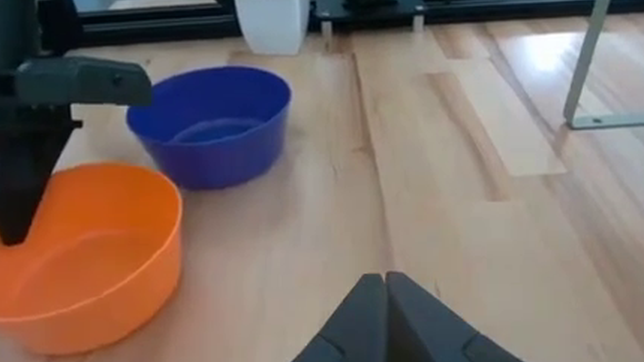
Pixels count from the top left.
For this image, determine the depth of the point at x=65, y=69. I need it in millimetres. Roughly 229 millimetres.
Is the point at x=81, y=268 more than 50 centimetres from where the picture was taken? no
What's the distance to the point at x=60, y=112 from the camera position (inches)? It's 10.7 inches away.
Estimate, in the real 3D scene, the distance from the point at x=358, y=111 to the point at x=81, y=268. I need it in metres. I'd say 0.249 metres.
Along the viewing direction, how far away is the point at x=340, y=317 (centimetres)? It's 7.9 centimetres away.
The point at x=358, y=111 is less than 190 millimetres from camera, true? no
